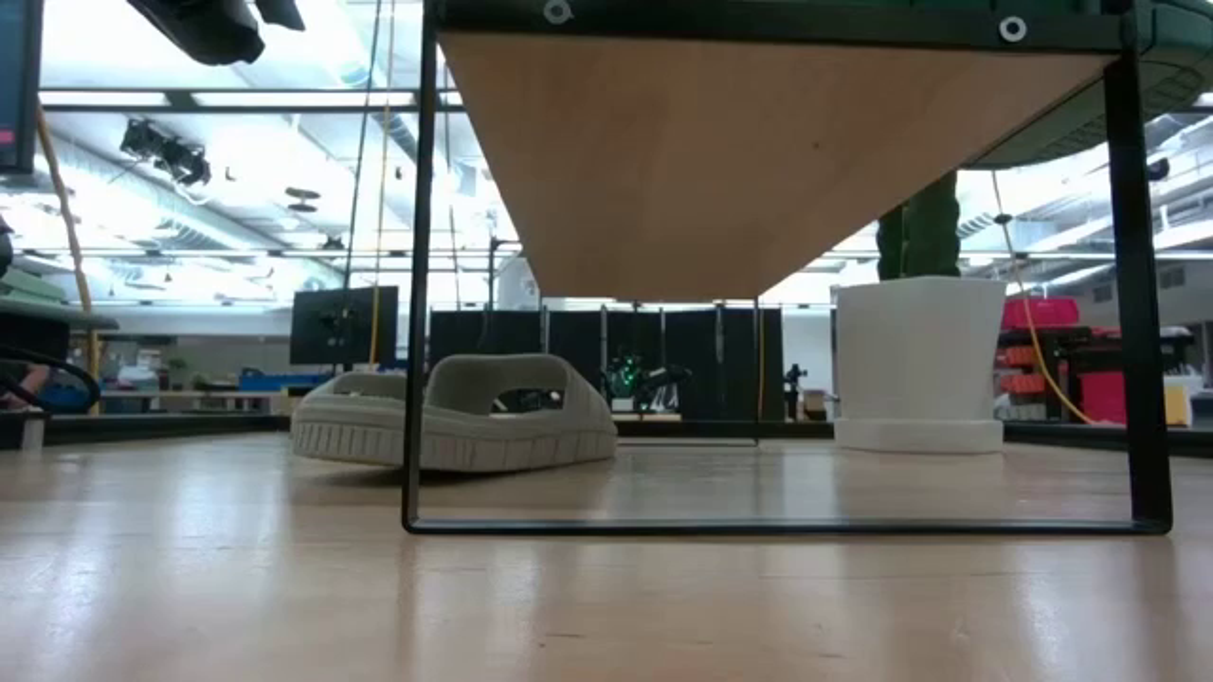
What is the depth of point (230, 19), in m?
0.421
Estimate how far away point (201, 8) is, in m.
0.402
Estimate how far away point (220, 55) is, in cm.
44.3
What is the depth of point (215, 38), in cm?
42.5
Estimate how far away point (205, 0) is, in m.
0.403
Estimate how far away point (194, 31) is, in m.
0.412
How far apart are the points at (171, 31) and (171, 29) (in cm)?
0.5
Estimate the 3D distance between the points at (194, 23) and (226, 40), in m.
0.028
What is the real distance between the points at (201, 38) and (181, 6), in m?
0.024
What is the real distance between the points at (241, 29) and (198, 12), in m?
0.037
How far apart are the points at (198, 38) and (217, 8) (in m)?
0.030
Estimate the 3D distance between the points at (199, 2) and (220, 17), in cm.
1.3
